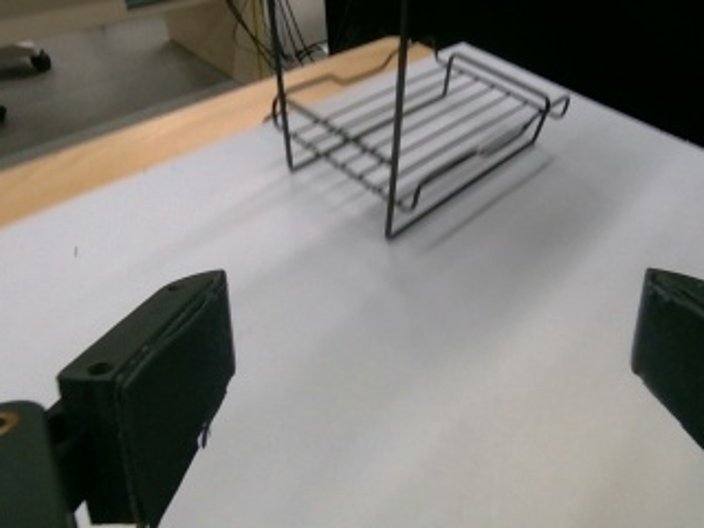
Which is at a greater distance from the camera, the surface at (639,260) or the surface at (315,42)?
A) the surface at (639,260) B) the surface at (315,42)

B

Between the surface at (498,452) and the surface at (322,29), which is further from where the shot was taken?
A) the surface at (498,452) B) the surface at (322,29)

B

What's the depth to the surface at (322,89)?
A) 50.4 centimeters B) 25.4 centimeters

A

How far away from the viewer does the surface at (86,135) sit?
A) 93.8 centimeters B) 147.3 centimeters C) 38.0 centimeters D) 59.7 centimeters

B

